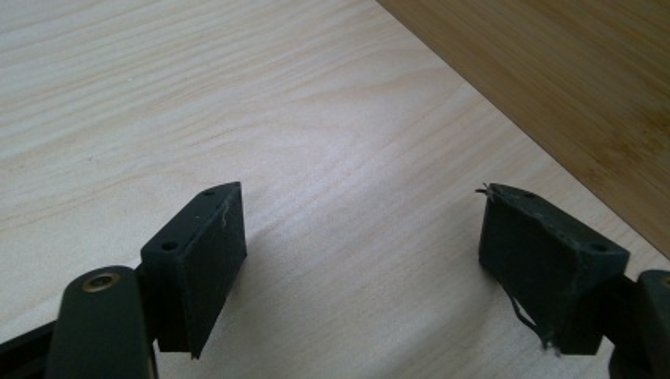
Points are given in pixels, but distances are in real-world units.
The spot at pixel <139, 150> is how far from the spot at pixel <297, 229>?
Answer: Roughly 0.066 meters.
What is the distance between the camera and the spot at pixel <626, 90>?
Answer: Roughly 0.090 meters.
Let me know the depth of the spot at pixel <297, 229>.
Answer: Roughly 0.106 meters.
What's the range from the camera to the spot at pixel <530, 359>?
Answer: Roughly 0.088 meters.
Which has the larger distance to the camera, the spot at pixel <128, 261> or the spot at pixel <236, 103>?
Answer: The spot at pixel <236, 103>.
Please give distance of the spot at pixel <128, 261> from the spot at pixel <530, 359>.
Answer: Roughly 0.115 meters.
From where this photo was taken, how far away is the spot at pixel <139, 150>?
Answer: Roughly 0.122 meters.
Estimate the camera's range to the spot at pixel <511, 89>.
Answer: Roughly 0.121 meters.
